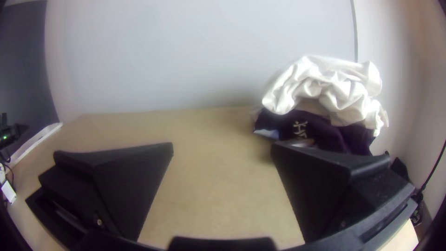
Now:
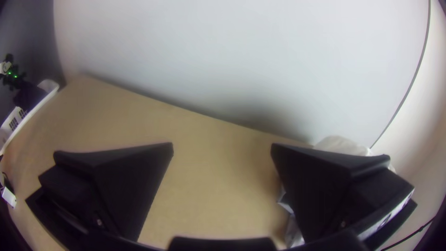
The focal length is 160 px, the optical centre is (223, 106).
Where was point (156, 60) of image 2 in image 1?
[144, 85]
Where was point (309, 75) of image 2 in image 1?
[259, 54]
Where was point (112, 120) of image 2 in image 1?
[113, 127]
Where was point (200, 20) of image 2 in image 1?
[168, 43]
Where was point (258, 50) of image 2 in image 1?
[214, 50]
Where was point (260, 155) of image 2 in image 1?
[236, 116]
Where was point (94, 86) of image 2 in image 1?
[95, 117]
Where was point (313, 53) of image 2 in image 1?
[254, 36]
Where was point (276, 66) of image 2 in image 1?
[231, 56]
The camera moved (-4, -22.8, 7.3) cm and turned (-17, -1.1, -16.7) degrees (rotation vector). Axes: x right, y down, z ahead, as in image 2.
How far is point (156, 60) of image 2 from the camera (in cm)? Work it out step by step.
In image 1: (144, 85)
Lens distortion: too large to triangulate
Depth ~ 56.4 cm
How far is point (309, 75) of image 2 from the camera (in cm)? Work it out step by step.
In image 1: (259, 54)
Lens distortion: too large to triangulate
Depth ~ 45.2 cm
